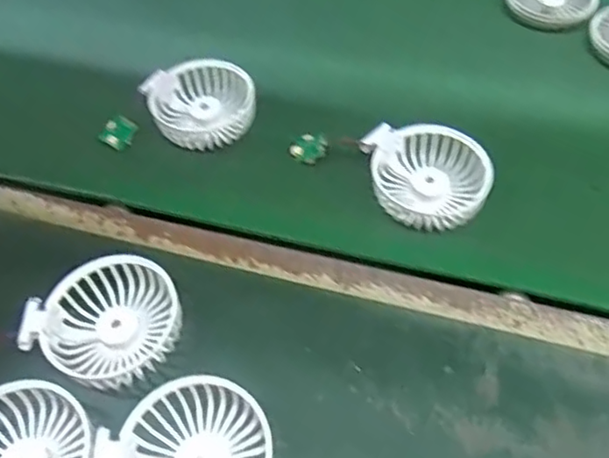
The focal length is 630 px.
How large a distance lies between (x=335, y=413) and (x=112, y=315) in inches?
6.49

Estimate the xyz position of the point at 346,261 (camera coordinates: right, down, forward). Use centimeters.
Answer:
(3.2, 2.5, 48.2)

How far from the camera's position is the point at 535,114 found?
22.72 inches

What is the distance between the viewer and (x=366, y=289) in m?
0.455

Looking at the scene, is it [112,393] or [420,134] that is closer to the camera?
[112,393]

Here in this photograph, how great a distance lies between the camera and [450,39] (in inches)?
24.70

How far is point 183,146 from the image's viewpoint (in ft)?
1.810

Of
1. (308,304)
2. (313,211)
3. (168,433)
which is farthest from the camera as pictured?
(313,211)

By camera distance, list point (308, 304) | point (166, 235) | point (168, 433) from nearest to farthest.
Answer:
point (168, 433) < point (308, 304) < point (166, 235)

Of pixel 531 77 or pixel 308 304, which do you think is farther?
pixel 531 77

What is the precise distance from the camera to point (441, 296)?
1.491 ft

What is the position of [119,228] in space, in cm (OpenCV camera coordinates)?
(-14.5, 0.0, 49.8)

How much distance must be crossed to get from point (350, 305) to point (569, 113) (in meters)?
0.296

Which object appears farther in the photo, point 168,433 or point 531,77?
point 531,77

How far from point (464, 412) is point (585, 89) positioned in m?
0.340

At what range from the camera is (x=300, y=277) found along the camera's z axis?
1.529 ft

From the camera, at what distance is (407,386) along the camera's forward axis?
1.345 feet

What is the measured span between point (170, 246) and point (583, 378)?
0.998 feet

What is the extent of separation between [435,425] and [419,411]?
0.013m

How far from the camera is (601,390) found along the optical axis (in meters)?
0.401

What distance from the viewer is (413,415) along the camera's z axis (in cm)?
40.1

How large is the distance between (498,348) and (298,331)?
134mm

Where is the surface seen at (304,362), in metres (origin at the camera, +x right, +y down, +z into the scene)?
(0.000, 0.089, 0.426)
